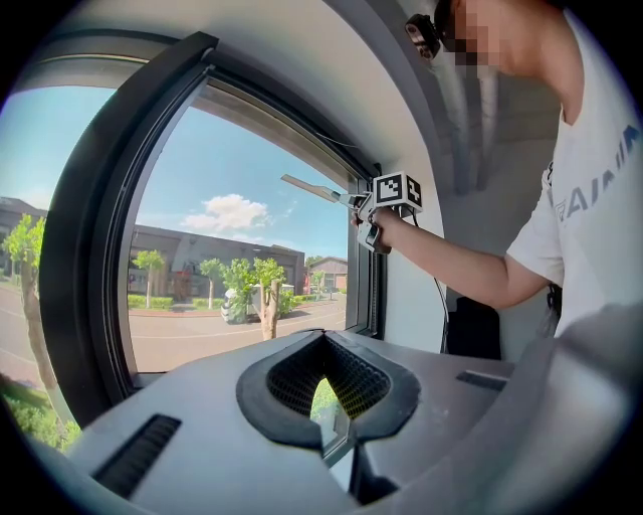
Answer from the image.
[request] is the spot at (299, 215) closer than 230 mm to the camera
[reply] No
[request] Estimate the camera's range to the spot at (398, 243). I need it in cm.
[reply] 29.4 cm
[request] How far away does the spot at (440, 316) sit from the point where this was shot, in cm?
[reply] 49.9 cm
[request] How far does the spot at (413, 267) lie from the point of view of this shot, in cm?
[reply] 60.5 cm
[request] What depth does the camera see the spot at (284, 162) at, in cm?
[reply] 48.1 cm
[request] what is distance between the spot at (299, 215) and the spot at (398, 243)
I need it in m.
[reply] 0.361 m
